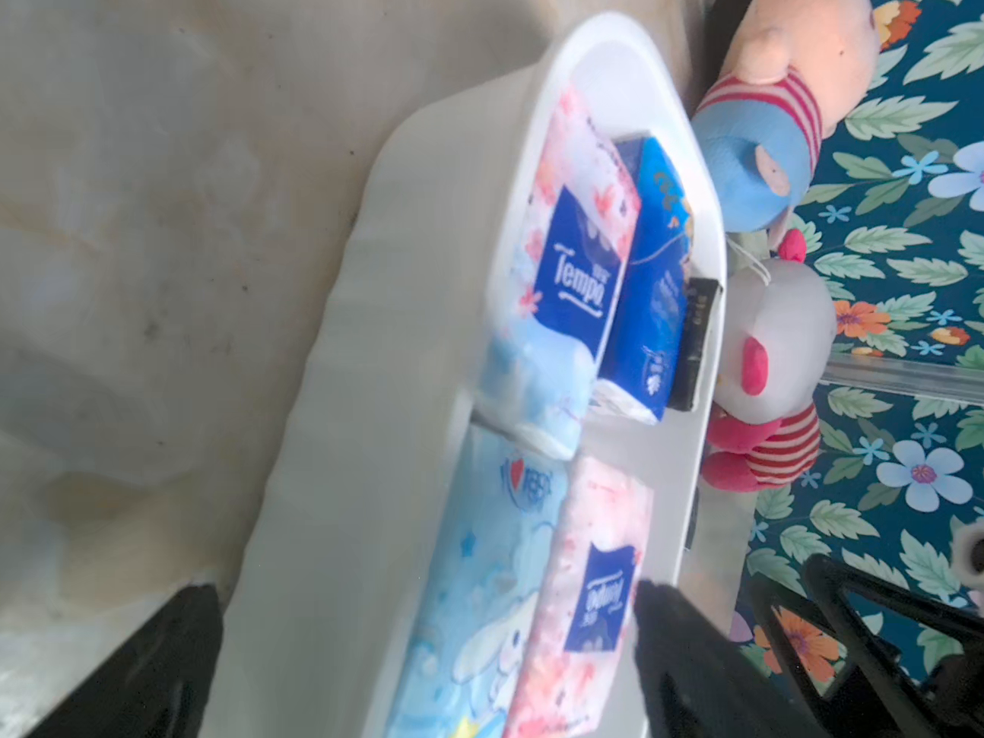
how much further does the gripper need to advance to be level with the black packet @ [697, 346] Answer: About 3.7 inches.
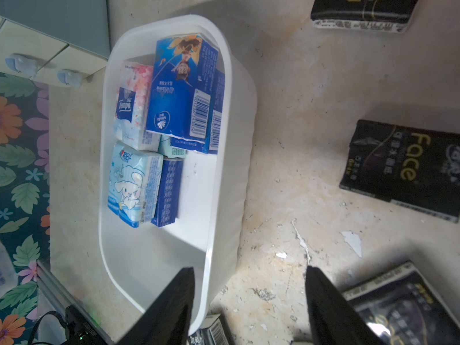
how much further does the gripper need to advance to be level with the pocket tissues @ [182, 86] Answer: About 3.8 inches.
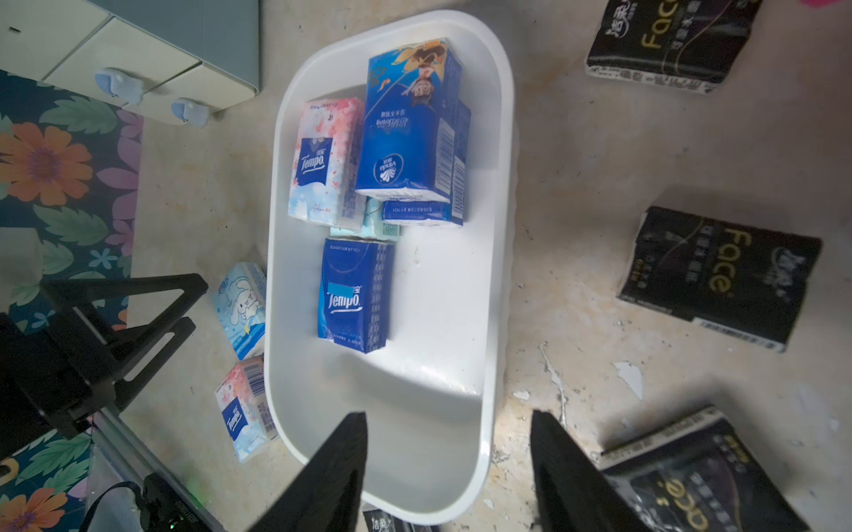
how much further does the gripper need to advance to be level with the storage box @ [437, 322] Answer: About 4.4 inches.
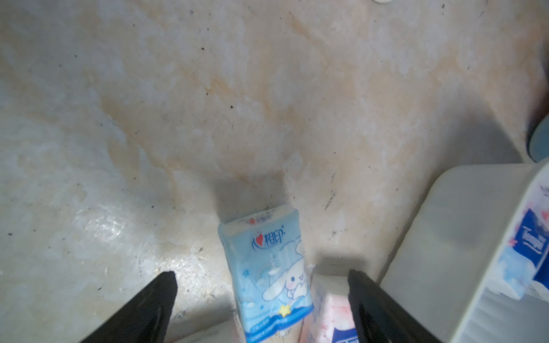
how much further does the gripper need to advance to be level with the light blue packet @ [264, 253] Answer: About 0.7 inches.
